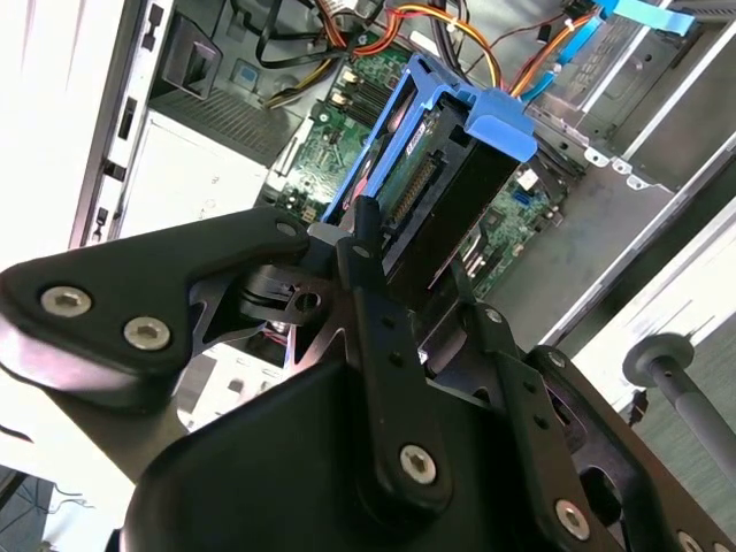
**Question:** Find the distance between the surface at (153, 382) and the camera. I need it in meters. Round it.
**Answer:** about 0.07 meters

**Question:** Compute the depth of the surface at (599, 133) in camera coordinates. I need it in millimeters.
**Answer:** about 422 millimeters

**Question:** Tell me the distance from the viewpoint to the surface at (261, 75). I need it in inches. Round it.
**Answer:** about 16 inches

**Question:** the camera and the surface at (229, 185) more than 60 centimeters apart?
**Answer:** no

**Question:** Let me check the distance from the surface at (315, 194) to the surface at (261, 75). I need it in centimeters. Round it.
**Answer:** about 12 centimeters

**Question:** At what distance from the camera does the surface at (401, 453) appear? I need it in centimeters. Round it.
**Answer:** about 7 centimeters

